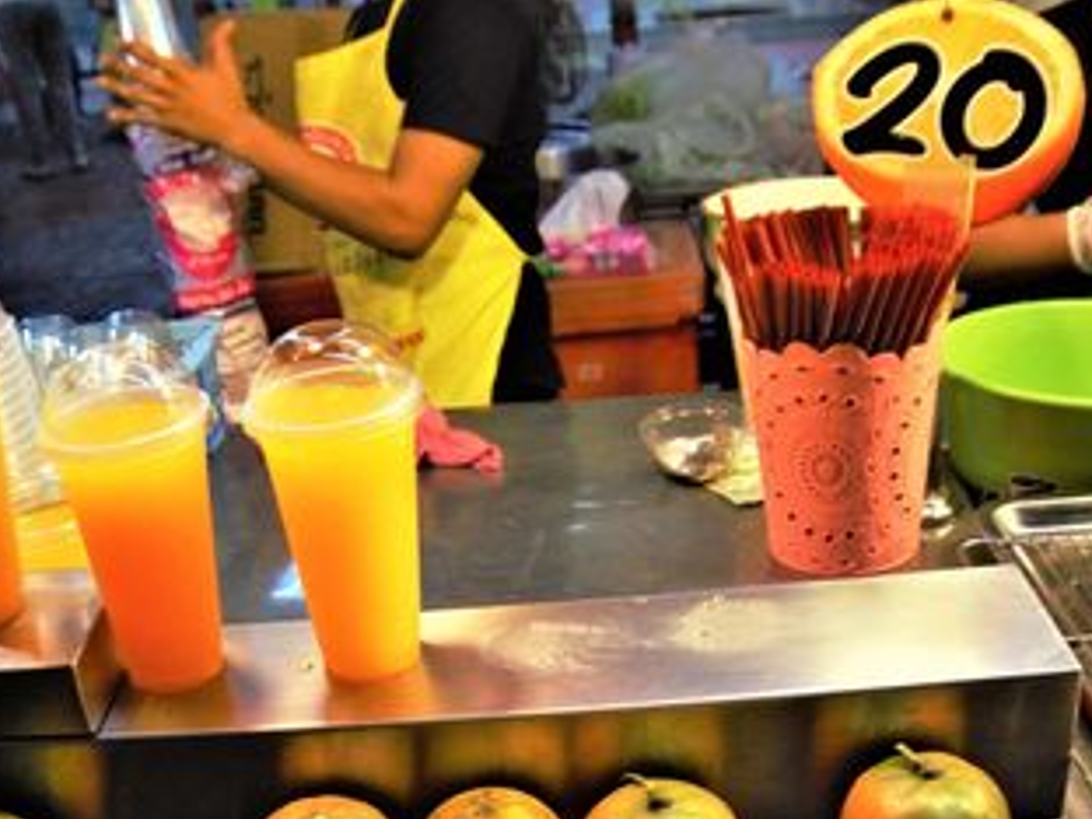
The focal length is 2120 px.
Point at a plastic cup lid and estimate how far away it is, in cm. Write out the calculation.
Pixel: (330, 369)
Edges: (253, 386), (407, 369)
Size in the image = sqrt((407 - 253)^2 + (386 - 369)^2) = 155 px
True size ≈ 8.4 cm
Distance = focal length * true size / size in the image = 2120 * 8.4 / 155 = 114.9 cm
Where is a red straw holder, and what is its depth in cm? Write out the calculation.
Pixel: (841, 453)
Edges: (841, 344), (841, 575)
Size in the image = 575 - 344 = 231 px
True size ≈ 13.1 cm
Distance = focal length * true size / size in the image = 2120 * 13.1 / 231 = 120.2 cm
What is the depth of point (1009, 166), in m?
1.292
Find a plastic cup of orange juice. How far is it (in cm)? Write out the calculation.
Pixel: (344, 488)
Edges: (320, 323), (376, 677)
Size in the image = sqrt((376 - 320)^2 + (677 - 323)^2) = 358 px
True size ≈ 18.7 cm
Distance = focal length * true size / size in the image = 2120 * 18.7 / 358 = 110.7 cm
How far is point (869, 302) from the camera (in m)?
1.143
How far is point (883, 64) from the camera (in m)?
1.308
